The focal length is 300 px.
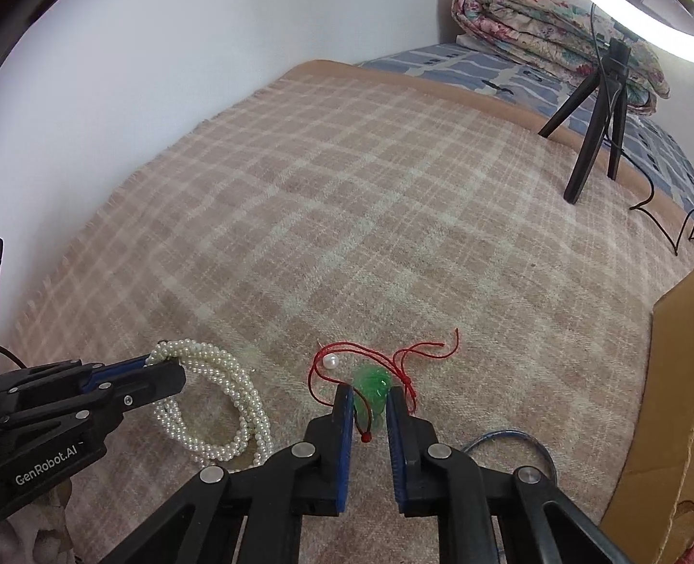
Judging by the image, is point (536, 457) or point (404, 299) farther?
point (404, 299)

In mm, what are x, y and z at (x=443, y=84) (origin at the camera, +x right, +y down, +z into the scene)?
(149, -330, 390)

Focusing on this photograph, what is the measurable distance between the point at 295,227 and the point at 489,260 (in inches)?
5.55

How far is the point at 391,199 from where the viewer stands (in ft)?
0.745

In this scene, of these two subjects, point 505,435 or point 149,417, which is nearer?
point 505,435

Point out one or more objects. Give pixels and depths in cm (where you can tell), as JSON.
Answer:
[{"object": "green pendant", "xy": [371, 385], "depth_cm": 12.5}, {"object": "cardboard box", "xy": [675, 414]}, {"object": "red bracelet", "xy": [685, 561]}, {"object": "red cord", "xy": [406, 380]}]

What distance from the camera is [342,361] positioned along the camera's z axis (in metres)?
0.159

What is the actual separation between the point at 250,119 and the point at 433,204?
0.941ft

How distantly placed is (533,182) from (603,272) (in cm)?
11.3

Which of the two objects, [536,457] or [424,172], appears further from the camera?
[424,172]

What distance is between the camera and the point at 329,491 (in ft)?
0.202

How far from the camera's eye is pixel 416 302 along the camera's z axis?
17.4 cm

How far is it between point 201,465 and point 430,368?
144 millimetres

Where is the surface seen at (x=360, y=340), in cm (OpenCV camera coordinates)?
(0.7, 3.3, 16.4)

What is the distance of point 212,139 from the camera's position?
1.074ft

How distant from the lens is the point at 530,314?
163mm

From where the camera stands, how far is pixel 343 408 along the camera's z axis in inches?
3.77

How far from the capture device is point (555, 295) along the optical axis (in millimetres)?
168
